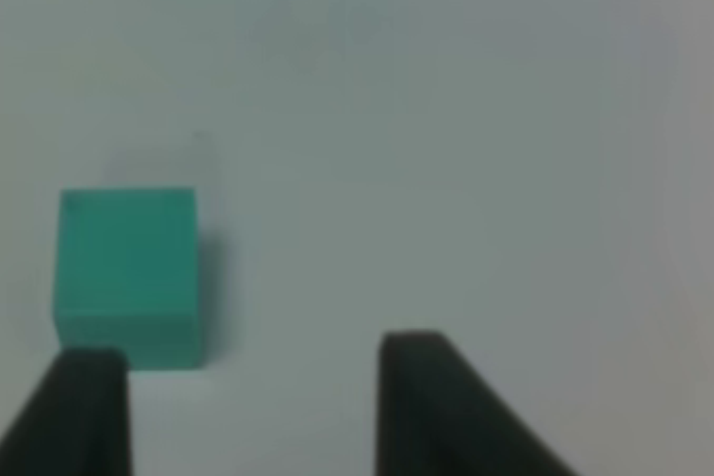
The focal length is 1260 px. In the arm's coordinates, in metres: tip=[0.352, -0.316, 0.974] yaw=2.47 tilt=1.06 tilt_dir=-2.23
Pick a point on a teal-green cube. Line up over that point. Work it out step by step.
Teal-green cube: at (127, 276)
Going straight down, the gripper lands: below the image
Offset right in the image ≈ -0.026 m
Offset up in the image ≈ 0.128 m
Image right, in the arm's axes = (cos(yaw), sin(yaw)) = (cos(2.47), sin(2.47)) = (-0.783, 0.622)
Image up, in the arm's axes = (-sin(yaw), cos(yaw)) = (-0.622, -0.783)
Move = offset right × image right + offset up × image up = -0.026 × (-0.783, 0.622) + 0.128 × (-0.622, -0.783) = (-0.059, -0.116) m
New position = tip + move = (0.352, -0.316) + (-0.059, -0.116) = (0.293, -0.432) m
Distance to move = √((-0.059)² + (-0.116)²) = 0.130 m
Already lined up (within 0.02 m)? 0.130 ≥ 0.02, so no
